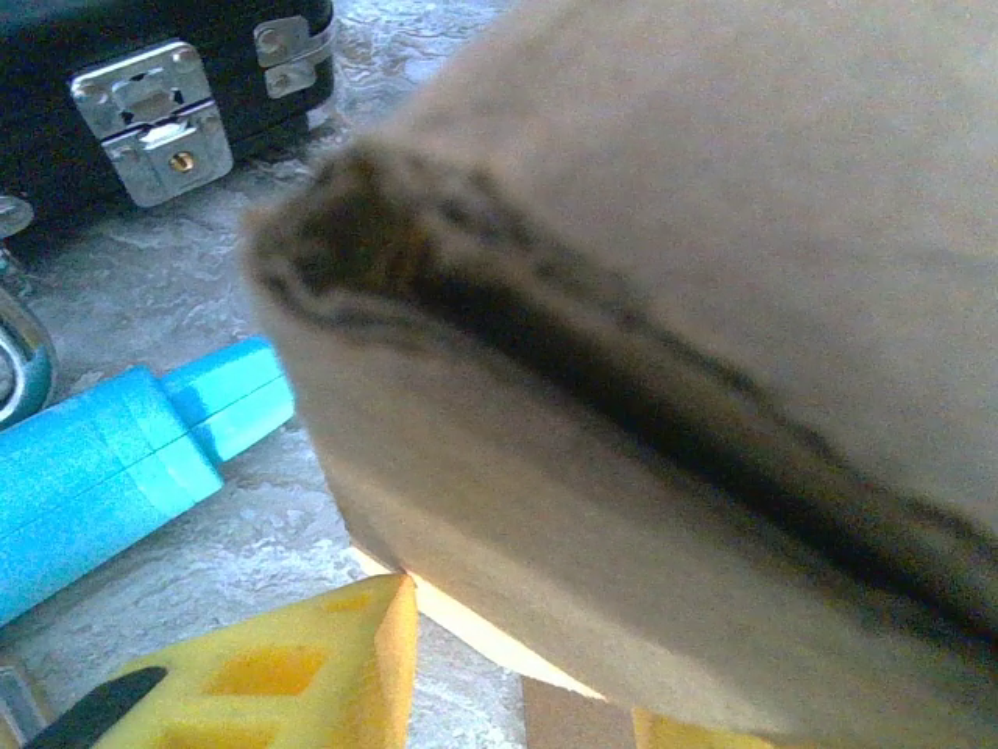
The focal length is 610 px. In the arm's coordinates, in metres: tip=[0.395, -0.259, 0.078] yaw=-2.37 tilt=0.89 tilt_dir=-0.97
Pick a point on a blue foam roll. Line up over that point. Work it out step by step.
Blue foam roll: pixel (108, 468)
Spot straight below the gripper: (467, 623)
Offset right in the image ~ -0.073 m
Offset up in the image ~ 0.025 m
Image right, in the arm's axes = (cos(yaw), sin(yaw)) = (cos(-2.37), sin(-2.37)) = (-0.717, -0.697)
Image up, in the arm's axes = (-sin(yaw), cos(yaw)) = (0.697, -0.717)
Move = offset right * image right + offset up * image up = -0.073 * (-0.717, -0.697) + 0.025 * (0.697, -0.717) = (0.070, 0.033) m
Goal = tip + move = (0.395, -0.259) + (0.070, 0.033) = (0.465, -0.226) m
Distance to move = sqrt(0.070**2 + 0.033**2) = 0.077 m
Lined up already (within 0.02 m)? 0.077 >= 0.02, so no
